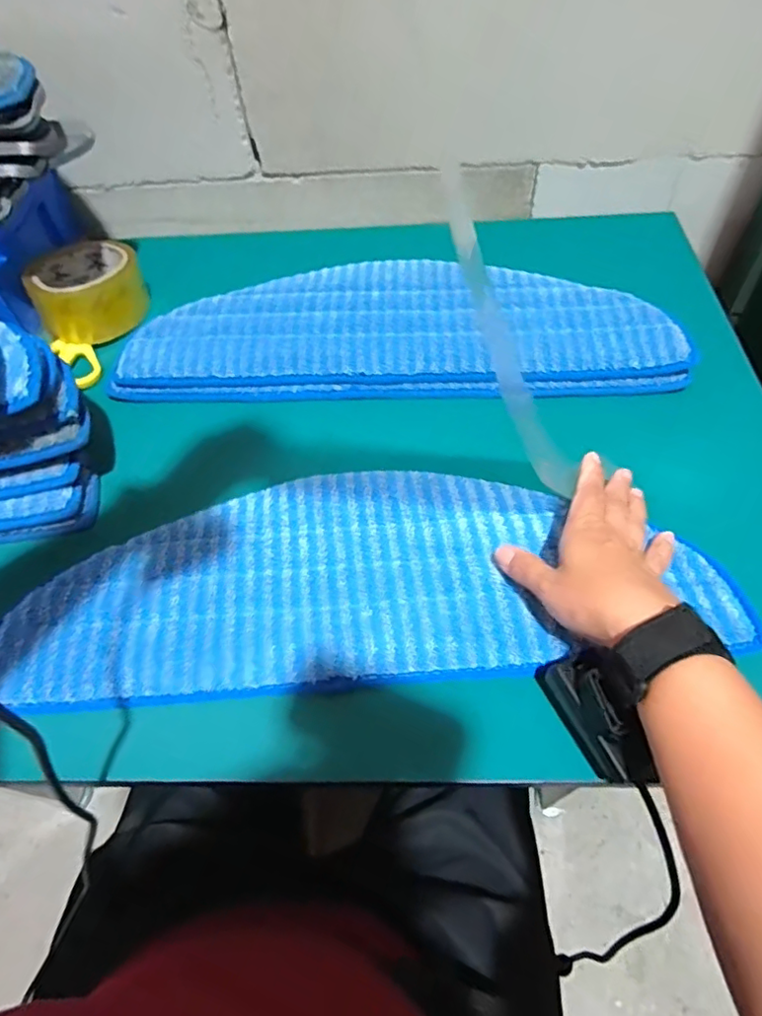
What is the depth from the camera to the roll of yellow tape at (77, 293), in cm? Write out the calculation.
Edge pixels: (26, 293), (147, 293)
Physical size across the line of sight ≈ 12.4 cm
Apparent size = 147 - 26 = 121 px
Focal length ≈ 570 px
Distance = focal length * physical size / apparent size = 570 * 12.4 / 121 = 58.4 cm
